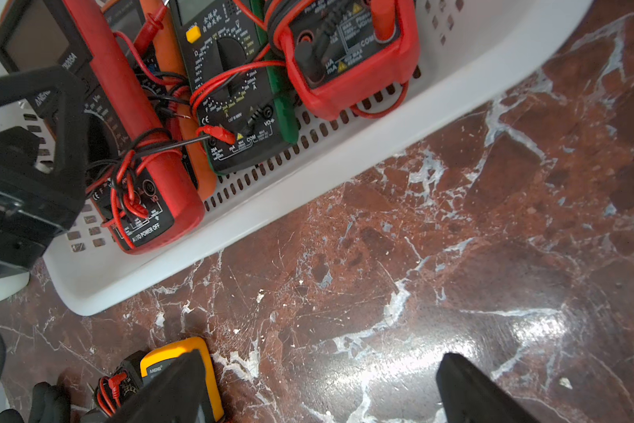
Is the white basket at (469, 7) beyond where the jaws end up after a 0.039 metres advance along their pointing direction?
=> yes
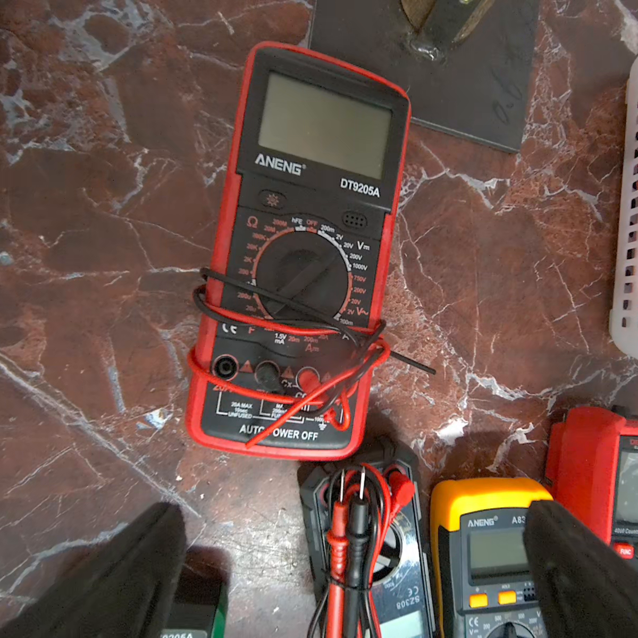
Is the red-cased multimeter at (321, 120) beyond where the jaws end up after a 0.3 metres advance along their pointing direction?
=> no
